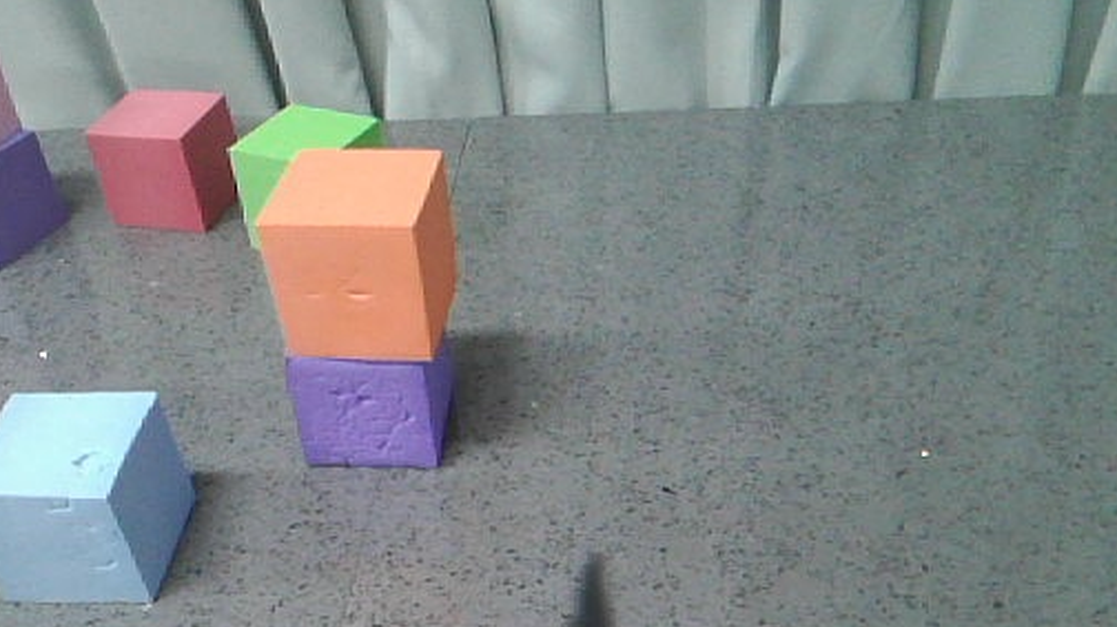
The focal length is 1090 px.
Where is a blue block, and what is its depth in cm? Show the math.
Position in the image: (72, 497)
Edges: (73, 395), (73, 601)
Size in pixels = 601 - 395 = 206 px
True size: about 8.1 cm
Depth = focal length * true size / size in pixels = 1090 * 8.1 / 206 = 42.9 cm
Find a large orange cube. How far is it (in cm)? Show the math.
Position in the image: (353, 222)
Edges: (356, 149), (356, 357)
Size in pixels = 357 - 149 = 208 px
True size: about 8.3 cm
Depth = focal length * true size / size in pixels = 1090 * 8.3 / 208 = 43.5 cm
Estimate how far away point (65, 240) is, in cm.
65.2
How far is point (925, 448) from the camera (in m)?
0.46
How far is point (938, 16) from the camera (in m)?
0.67
